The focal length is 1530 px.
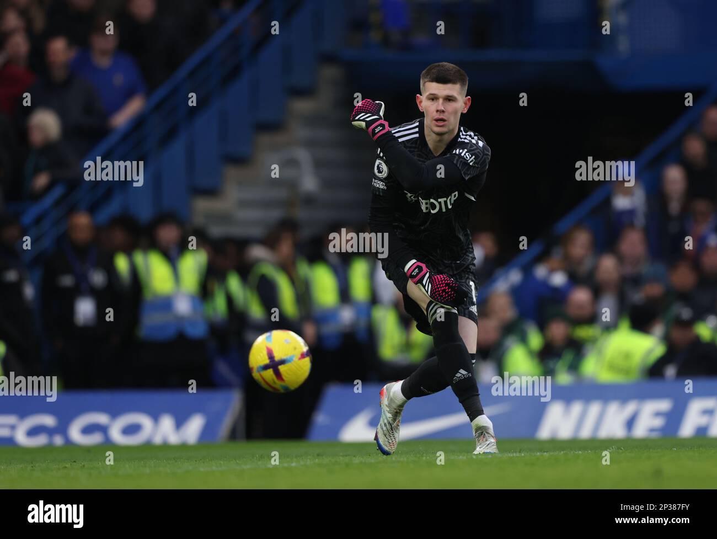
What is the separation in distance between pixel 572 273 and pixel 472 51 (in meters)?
3.73

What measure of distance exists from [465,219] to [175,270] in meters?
5.99

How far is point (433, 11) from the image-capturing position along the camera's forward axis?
20266 millimetres

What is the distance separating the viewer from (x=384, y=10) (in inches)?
766

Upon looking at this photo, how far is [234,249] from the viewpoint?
55.6 ft

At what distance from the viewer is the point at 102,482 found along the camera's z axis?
8.80 metres

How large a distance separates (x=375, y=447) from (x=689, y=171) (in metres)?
6.91

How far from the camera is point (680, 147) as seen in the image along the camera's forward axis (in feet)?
62.2

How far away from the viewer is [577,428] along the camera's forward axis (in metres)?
14.5

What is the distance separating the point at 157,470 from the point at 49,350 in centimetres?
696

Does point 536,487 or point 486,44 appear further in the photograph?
point 486,44

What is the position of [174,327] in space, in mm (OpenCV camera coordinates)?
(-1883, 591, 15578)

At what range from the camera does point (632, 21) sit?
19.7m

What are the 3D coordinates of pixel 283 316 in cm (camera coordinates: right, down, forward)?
(-78, 49, 1591)

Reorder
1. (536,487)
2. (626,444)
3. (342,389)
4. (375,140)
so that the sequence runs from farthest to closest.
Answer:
(342,389) > (626,444) > (375,140) > (536,487)

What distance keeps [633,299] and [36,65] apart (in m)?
7.50

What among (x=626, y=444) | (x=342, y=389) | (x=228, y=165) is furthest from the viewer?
(x=228, y=165)

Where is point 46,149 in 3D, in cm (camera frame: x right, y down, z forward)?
(-345, -132, 1688)

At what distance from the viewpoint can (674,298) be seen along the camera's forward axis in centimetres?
1623

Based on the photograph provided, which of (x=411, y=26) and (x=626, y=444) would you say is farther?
(x=411, y=26)

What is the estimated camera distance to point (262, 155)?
63.2 ft

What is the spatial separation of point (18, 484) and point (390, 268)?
9.20 ft

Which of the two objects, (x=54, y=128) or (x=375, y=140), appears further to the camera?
(x=54, y=128)
